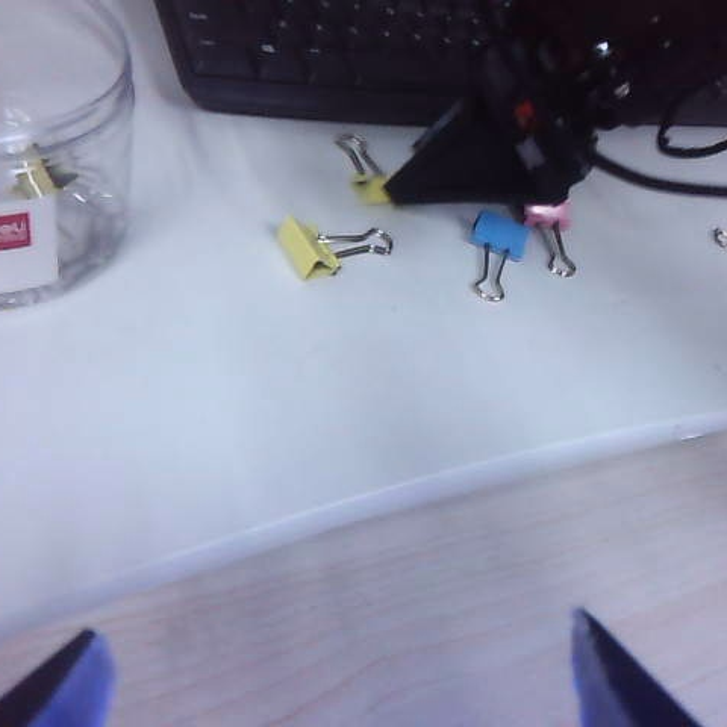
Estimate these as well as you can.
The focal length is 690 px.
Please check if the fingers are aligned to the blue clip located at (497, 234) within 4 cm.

no

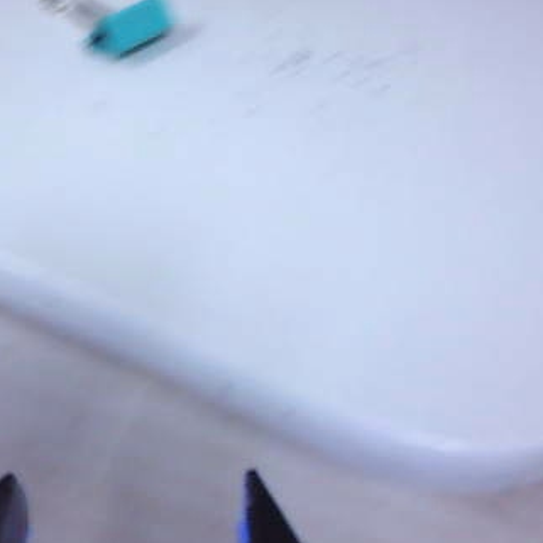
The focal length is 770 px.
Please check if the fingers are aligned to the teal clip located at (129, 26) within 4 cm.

yes

